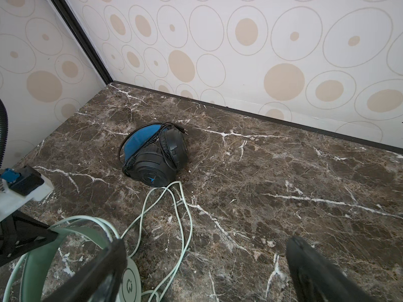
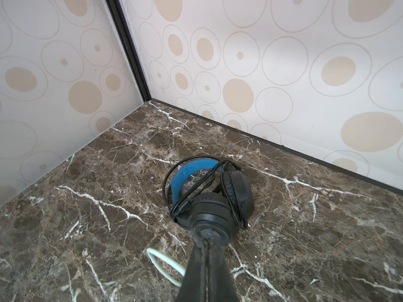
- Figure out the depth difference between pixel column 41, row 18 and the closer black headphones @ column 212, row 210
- 0.157 m
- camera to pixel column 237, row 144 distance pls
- 0.523 m
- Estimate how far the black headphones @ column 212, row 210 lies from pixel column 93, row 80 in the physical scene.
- 0.596 m
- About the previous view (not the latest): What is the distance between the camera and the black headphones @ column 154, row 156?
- 0.384 m
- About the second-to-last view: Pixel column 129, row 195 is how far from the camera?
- 0.451 m
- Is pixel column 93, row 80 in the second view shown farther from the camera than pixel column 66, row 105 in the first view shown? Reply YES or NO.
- NO
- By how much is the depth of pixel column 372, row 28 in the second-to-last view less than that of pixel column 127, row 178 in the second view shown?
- 0.184 m
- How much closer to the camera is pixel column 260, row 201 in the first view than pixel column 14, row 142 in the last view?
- 0.106 m
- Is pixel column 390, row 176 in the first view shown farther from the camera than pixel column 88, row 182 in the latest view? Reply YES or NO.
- NO
